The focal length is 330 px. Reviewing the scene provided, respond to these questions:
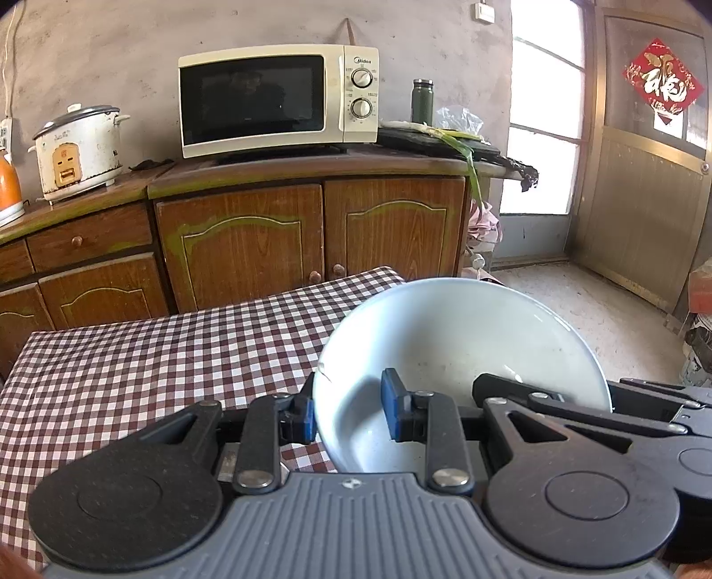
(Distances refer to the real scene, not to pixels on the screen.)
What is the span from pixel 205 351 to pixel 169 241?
0.994 feet

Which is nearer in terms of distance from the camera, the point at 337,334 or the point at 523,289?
the point at 337,334

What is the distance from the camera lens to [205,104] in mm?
599

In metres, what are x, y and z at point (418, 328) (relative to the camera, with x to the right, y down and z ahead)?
(0.035, 0.013, 0.174)

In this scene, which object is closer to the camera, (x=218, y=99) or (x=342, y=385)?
(x=342, y=385)

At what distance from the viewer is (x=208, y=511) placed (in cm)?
5.1

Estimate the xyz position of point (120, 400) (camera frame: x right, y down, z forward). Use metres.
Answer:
(-0.372, 0.155, 0.418)

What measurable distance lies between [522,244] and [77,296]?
2205 millimetres

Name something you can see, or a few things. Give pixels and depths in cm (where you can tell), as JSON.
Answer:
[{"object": "microwave", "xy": [278, 100], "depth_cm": 64.6}, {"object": "checkered counter", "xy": [156, 356], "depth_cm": 50.8}, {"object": "rice cooker", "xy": [78, 149]}, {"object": "white bowl", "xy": [463, 339], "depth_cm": 17.4}, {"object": "wooden cabinet", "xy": [276, 241], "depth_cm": 74.2}]

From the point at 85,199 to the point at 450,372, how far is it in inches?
32.17

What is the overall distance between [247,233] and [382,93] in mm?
814

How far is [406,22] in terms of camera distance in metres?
0.94

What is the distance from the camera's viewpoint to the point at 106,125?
61.0 cm

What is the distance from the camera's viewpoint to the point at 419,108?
0.90 metres

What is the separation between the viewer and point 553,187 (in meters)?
1.79

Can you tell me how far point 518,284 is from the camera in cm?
170.8

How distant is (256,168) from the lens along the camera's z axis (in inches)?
25.36
